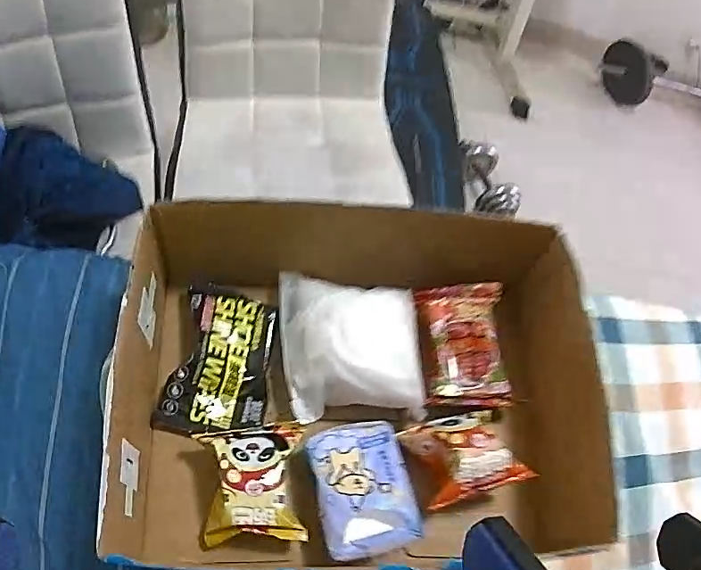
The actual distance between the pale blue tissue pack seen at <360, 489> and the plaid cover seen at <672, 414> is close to 35.5cm.
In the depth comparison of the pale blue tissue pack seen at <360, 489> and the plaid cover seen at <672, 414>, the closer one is the pale blue tissue pack.
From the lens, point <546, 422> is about 42.5cm away.
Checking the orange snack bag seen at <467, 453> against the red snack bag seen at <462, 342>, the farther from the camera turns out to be the red snack bag.
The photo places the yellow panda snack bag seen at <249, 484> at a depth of 34.2cm.
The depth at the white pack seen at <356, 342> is 40.1cm.
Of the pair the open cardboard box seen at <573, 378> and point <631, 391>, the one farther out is point <631, 391>.
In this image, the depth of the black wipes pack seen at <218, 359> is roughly 40.7cm.
